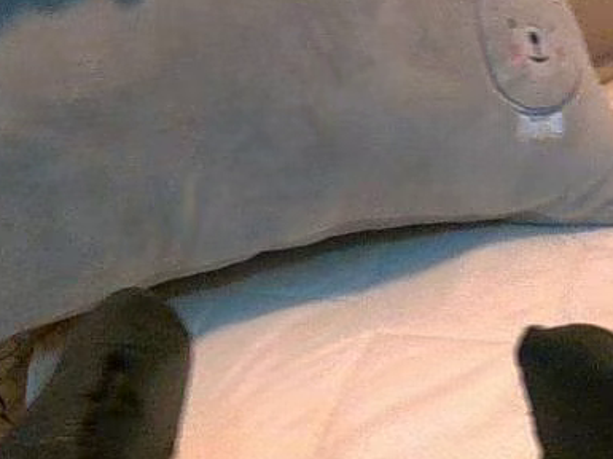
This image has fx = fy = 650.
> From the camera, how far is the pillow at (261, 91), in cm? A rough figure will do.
32 cm
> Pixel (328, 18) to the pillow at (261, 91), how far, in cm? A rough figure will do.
5 cm
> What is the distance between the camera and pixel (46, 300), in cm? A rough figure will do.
33 cm
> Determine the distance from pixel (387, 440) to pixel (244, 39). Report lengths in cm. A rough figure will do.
20 cm
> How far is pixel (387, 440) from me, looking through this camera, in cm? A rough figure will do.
28 cm
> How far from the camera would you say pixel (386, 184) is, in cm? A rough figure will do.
34 cm
